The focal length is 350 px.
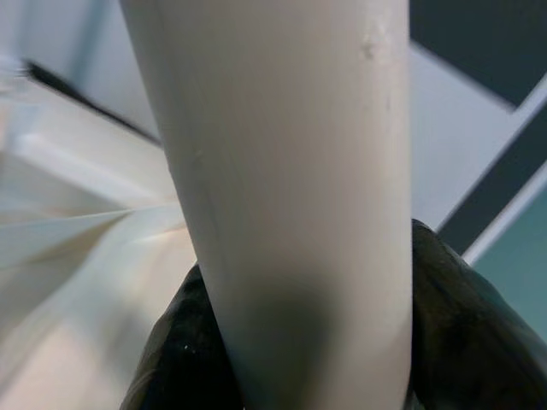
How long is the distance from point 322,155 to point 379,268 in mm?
20

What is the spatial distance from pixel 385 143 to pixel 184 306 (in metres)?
0.045

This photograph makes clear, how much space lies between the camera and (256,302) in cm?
5.6

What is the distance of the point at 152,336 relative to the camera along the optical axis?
6.2 cm

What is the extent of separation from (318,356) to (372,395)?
0.47 inches

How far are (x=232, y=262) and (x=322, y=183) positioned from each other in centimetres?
1.9

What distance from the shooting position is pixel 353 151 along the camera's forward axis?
5.2cm

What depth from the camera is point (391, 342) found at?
59 mm

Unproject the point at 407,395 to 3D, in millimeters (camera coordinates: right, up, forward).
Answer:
(24, -35, 62)

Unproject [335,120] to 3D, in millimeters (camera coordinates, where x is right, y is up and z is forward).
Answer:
(9, 12, 51)

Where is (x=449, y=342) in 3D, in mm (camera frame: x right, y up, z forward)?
(28, -23, 55)

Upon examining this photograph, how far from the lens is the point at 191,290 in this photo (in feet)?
0.217

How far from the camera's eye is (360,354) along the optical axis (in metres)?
0.057

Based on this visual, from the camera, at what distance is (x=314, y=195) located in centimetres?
5.1

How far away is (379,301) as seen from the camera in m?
0.057

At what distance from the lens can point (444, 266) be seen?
0.199 ft
